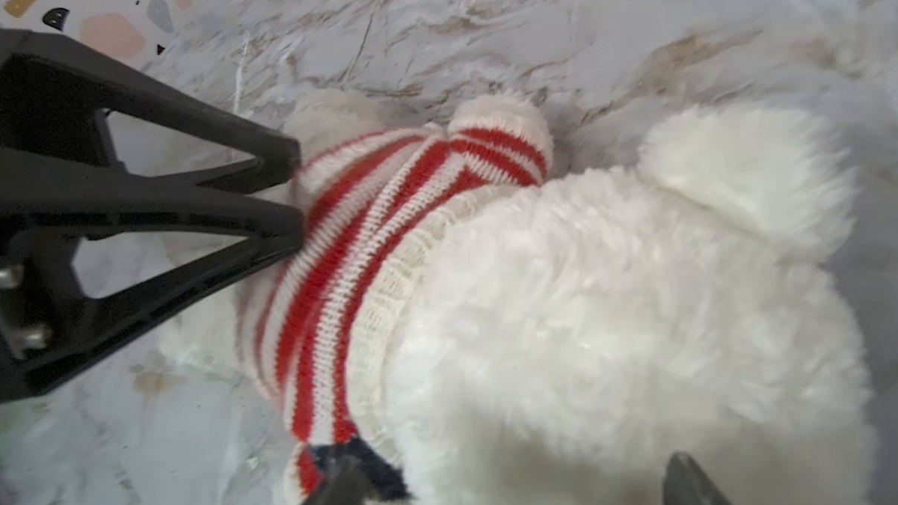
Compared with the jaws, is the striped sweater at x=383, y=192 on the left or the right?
Left, judging by the image.
